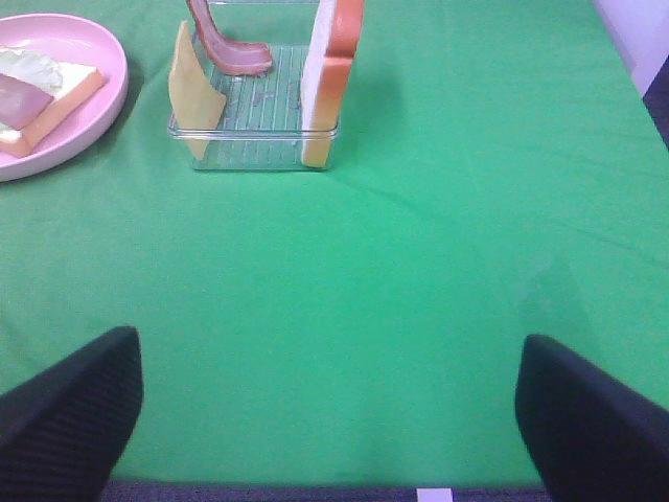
Question: Going to the cheese slice at <199, 105> after the white bread slice at <338, 25>, would the gripper head left or right?
Answer: Left

Question: Which way would a fan aimed from the cheese slice at <199, 105> at the white bread slice at <338, 25> push the air, right or left as seen by the camera?
Answer: Right

Question: With equal real widths, which would appear wider in the image: the bacon strip at <235, 58> or the white bread slice at <338, 25>?
Answer: The white bread slice

